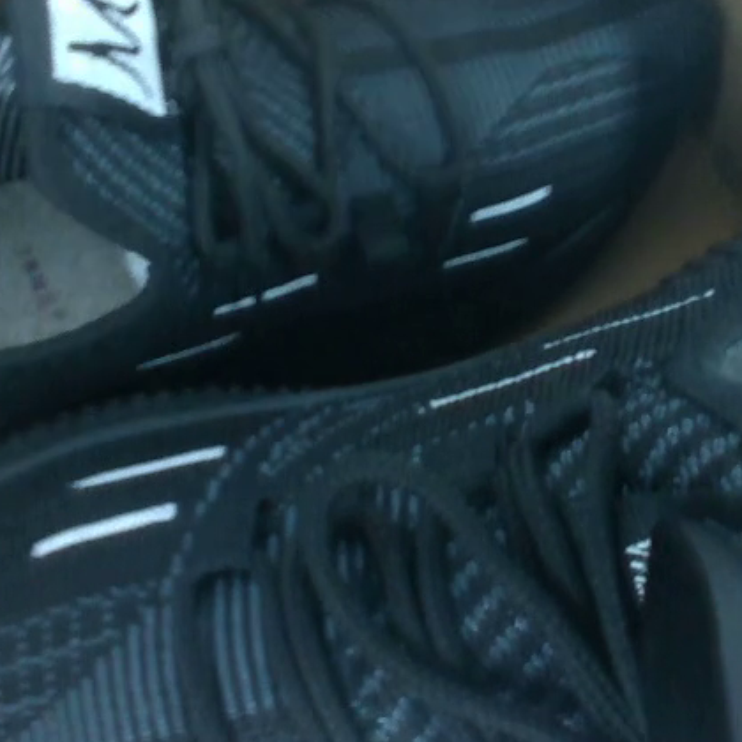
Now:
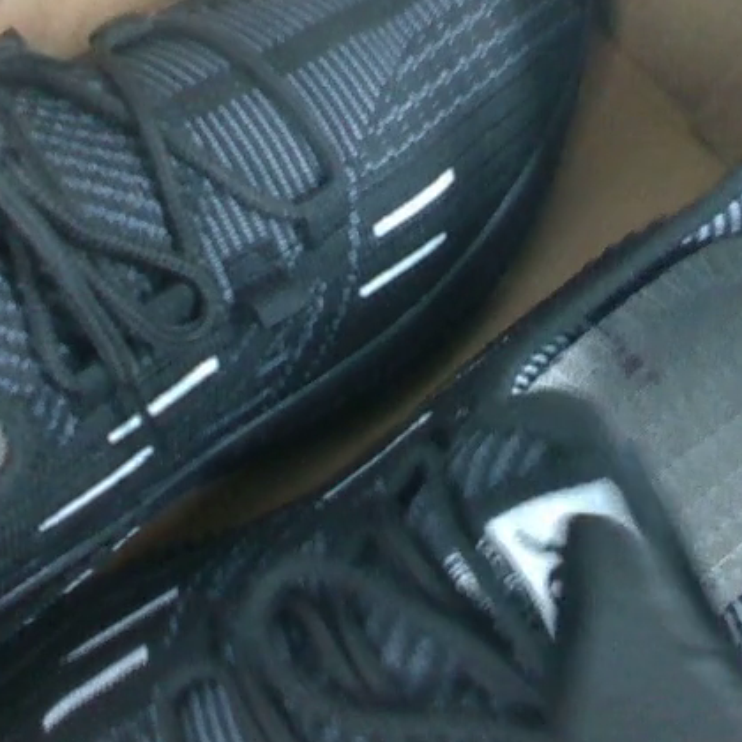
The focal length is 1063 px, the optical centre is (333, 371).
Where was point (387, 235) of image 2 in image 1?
[480, 223]
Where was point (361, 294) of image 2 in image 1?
[444, 265]
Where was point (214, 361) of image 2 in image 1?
[315, 277]
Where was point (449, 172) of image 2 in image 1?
[545, 189]
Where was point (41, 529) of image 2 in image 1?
[137, 368]
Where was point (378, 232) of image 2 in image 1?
[475, 218]
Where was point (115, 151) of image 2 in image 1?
[291, 80]
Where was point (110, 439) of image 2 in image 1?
[215, 312]
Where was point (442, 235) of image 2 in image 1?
[523, 240]
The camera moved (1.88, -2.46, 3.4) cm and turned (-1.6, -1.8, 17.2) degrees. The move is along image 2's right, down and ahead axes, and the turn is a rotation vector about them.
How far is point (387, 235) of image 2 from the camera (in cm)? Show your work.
In image 1: (480, 223)
Lens distortion: small
Without the rotation = (480, 223) rotated by (1.6, 1.8, -17.2) degrees = (459, 150)
Shift in y = 150 - 235 = -85 px
Pixels from centre = 150 - 371 = -221 px
Depth = (focal length * move down - pixels from centre * move ahead) / shift = (1063 * (-2.46) - (-221) * 3.4) / (-85) = (-2614.98 - (-751.4)) / (-85) = -1863.58 / (-85) = 21.9 cm
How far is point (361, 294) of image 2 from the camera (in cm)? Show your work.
In image 1: (444, 265)
Lens distortion: small
Without the rotation = (444, 265) rotated by (1.6, 1.8, -17.2) degrees = (437, 202)
Shift in y = 202 - 294 = -92 px
Pixels from centre = 202 - 371 = -169 px
Depth = (focal length * move down - pixels from centre * move ahead) / shift = (1063 * (-2.46) - (-169) * 3.4) / (-92) = (-2614.98 - (-574.6)) / (-92) = -2040.38 / (-92) = 22.2 cm
